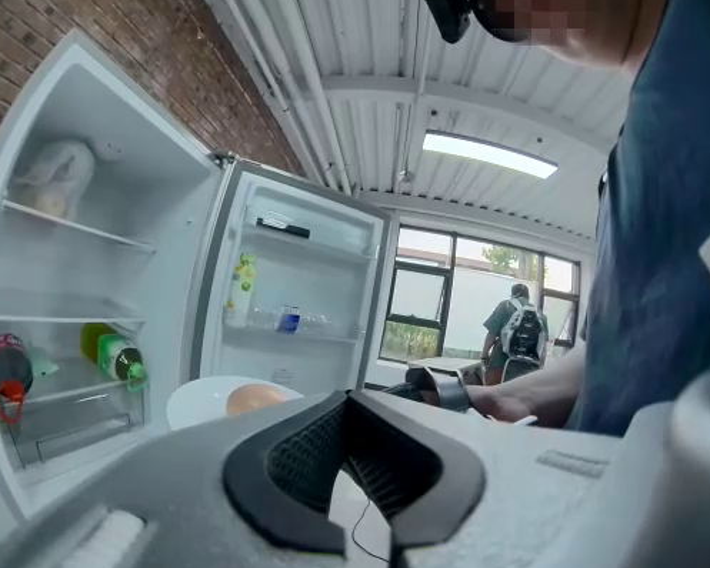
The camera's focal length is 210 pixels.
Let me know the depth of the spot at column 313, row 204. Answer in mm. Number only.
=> 551
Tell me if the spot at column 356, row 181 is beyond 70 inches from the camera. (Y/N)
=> Y
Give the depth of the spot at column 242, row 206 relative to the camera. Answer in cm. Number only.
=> 47
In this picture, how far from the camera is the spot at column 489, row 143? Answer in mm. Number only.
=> 1369
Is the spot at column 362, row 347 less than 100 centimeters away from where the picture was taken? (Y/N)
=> Y
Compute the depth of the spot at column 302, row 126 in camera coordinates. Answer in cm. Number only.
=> 162
